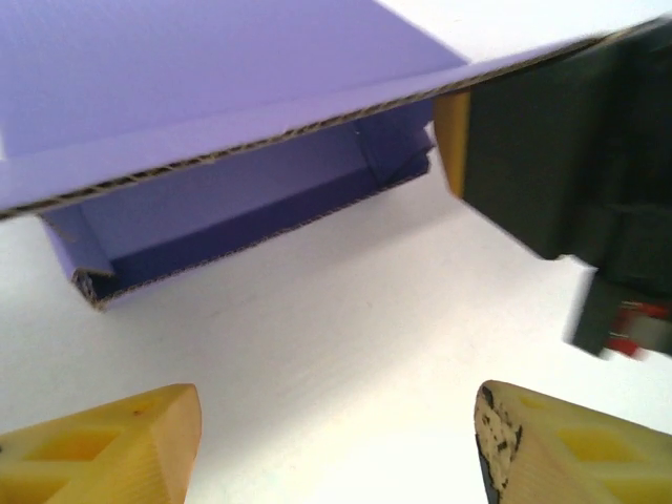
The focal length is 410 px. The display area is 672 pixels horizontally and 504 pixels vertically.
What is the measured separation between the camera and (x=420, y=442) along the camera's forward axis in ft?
0.59

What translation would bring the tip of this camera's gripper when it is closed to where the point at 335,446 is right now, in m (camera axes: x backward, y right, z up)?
(-0.075, -0.001, -0.045)

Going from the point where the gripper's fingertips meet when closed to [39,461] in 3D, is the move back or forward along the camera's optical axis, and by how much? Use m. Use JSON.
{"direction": "back", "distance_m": 0.031}

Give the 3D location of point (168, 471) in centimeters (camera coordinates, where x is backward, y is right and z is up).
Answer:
(-7.9, -3.2, -4.3)

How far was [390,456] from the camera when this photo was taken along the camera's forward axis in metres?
0.17

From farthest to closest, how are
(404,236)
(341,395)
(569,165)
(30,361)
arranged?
(404,236)
(341,395)
(30,361)
(569,165)

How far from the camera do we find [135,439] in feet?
0.22

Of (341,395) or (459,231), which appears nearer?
(341,395)

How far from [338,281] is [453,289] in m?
0.06

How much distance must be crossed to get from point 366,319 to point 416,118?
91 mm

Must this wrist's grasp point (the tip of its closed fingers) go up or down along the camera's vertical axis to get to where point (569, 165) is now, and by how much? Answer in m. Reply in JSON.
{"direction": "up", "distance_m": 0.058}

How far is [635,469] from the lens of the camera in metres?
0.06

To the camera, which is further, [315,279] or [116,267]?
[315,279]

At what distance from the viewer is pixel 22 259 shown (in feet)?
0.50

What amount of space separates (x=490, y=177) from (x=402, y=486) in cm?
13.0

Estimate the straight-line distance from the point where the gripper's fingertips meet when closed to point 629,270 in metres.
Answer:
0.08

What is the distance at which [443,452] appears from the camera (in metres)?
0.18

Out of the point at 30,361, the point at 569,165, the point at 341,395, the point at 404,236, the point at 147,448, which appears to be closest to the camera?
the point at 147,448

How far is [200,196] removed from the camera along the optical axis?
18.1 centimetres

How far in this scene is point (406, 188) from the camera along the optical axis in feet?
0.71

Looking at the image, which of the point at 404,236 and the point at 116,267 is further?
the point at 404,236

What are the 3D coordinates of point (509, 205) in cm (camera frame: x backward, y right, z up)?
(-13.2, 5.7, 1.5)

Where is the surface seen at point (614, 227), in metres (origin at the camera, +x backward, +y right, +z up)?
(-0.108, 0.075, 0.007)

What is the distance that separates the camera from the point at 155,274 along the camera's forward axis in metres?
0.17

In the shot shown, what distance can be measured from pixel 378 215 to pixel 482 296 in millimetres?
68

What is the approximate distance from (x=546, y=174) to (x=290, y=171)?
11.6 centimetres
